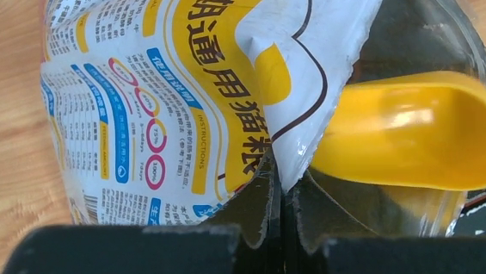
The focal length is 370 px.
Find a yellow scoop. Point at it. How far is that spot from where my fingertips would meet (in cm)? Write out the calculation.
Where the fingertips would meet: pixel (283, 154), depth ≈ 14.9 cm
Yellow scoop: pixel (423, 132), depth ≈ 17.9 cm
Ahead = object depth − fingertip depth = 17.9 − 14.9 = 3.0 cm
Right of the fingertips ≈ 6.7 cm
Down from the fingertips ≈ -0.7 cm
Total distance = √(ahead² + right² + down²) = √(3.0² + 6.7² + (-0.7)²) = 7.4 cm
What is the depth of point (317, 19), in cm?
14.0
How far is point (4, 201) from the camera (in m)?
0.362
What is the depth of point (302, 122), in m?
0.114
